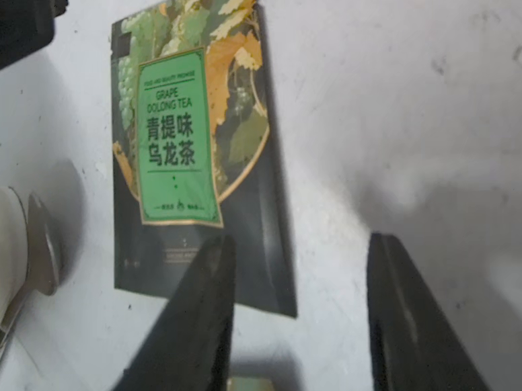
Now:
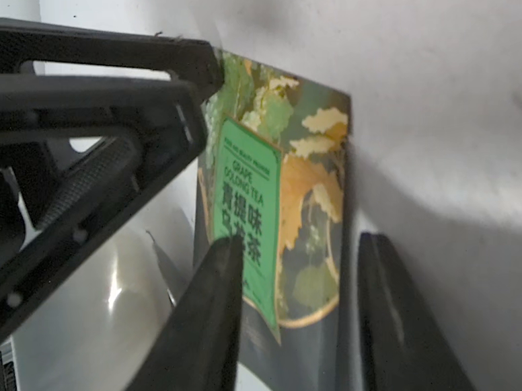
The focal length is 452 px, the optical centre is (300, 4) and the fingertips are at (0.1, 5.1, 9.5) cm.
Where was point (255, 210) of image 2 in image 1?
[184, 116]
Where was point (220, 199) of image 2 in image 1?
[145, 140]
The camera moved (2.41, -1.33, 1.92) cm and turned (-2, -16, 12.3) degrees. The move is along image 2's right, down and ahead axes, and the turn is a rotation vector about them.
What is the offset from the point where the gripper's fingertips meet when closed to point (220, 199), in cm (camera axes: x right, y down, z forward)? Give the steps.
Match in image 1: (145, 140)
Lens distortion: small
Corrected for the turn = (145, 140) rotated by (2, 16, -12.3) degrees = (305, 132)
Shift in x = 305 - 220 = 85 px
Pixels from centre = 305 - 300 = 5 px
Depth = (focal length · move right - pixels from centre · move ahead) / shift = (452 · 2.41 - 5 · 1.92) / 85 = (1089.32 - 9.6) / 85 = 1079.72 / 85 = 12.7 cm
Right of the camera ≈ -2.2 cm
Down from the camera ≈ 5.1 cm
Offset = (right, down, depth) - fingertips = (-2.2, 5.1, 12.7) - (0.1, 5.1, 9.5) = (-2.3, 0.0, 3.2) cm
If I closed now, would that point be between the fingertips? no
